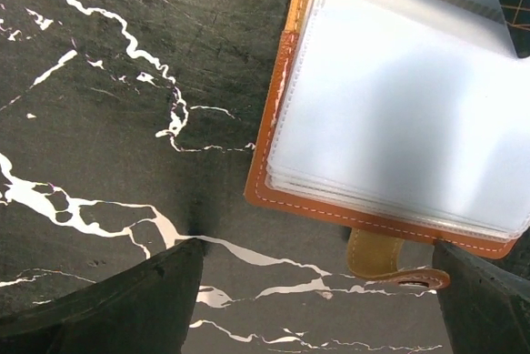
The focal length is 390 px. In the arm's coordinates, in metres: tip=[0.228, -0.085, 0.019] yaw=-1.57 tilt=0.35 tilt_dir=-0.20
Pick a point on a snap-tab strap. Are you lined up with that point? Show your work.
Snap-tab strap: at (372, 248)
Spot straight below the gripper: (314, 243)
Offset right in the picture ≈ 0.021 m
Offset up in the picture ≈ 0.003 m
Picture right, in the arm's axes = (cos(yaw), sin(yaw)) = (cos(-1.57), sin(-1.57)) = (0.001, -1.000)
Picture up, in the arm's axes = (-sin(yaw), cos(yaw)) = (1.000, 0.001)
Move = offset right * picture right + offset up * picture up = 0.021 * (0.001, -1.000) + 0.003 * (1.000, 0.001) = (0.003, -0.021) m
Goal = tip + move = (0.228, -0.085) + (0.003, -0.021) = (0.231, -0.106) m
Length of the move = sqrt(0.003^2 + (-0.021)^2) = 0.021 m
Lined up (within 0.02 m)? 0.021 >= 0.02, so no
